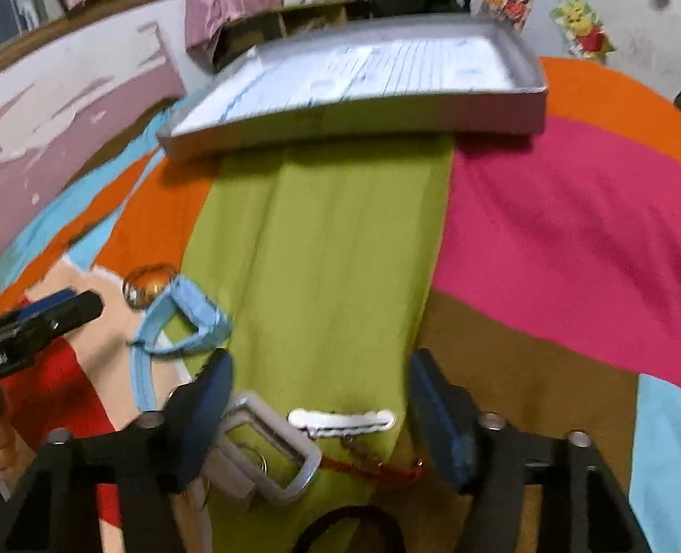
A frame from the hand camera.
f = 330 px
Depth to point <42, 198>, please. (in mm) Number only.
649
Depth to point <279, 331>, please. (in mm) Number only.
190
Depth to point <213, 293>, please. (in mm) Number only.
222
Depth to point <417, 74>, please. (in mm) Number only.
247
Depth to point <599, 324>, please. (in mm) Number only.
140
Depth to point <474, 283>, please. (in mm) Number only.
168
